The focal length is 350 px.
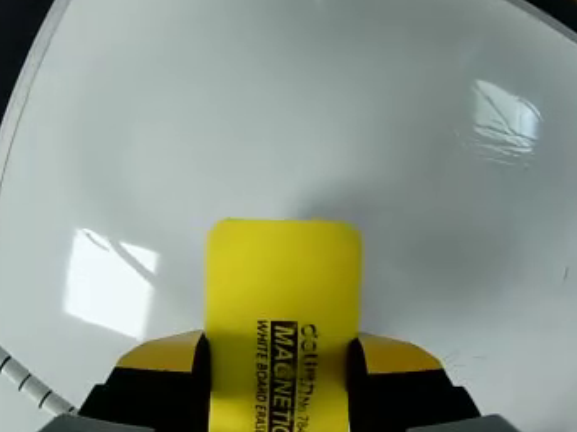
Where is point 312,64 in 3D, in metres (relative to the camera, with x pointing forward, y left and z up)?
(0.211, -0.015, 0.096)

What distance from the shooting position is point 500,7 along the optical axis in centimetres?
22.9

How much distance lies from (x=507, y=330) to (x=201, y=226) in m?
0.227

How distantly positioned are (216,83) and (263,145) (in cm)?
5.0

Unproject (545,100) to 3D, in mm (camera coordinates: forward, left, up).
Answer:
(228, -218, 91)

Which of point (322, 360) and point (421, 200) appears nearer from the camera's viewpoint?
point (322, 360)

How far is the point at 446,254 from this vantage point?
0.701 feet

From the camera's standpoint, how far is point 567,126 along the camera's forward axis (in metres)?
0.229

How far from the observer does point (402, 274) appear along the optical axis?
21.1 cm

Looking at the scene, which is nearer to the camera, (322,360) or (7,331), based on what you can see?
(322,360)

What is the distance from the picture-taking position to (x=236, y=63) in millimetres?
207

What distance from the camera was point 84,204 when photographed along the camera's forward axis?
7.69 inches

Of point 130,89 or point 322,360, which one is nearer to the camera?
point 322,360

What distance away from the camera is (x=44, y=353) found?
188 millimetres

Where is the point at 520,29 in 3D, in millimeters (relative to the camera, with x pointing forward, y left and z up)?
(230, -207, 158)

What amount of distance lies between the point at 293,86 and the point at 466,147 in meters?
0.125

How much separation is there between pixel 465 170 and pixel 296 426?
19.1cm

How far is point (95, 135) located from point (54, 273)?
0.094 metres

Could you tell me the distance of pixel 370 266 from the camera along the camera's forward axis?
20.9cm

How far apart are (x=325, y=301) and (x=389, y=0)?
225 mm

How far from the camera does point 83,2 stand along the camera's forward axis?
7.87 inches
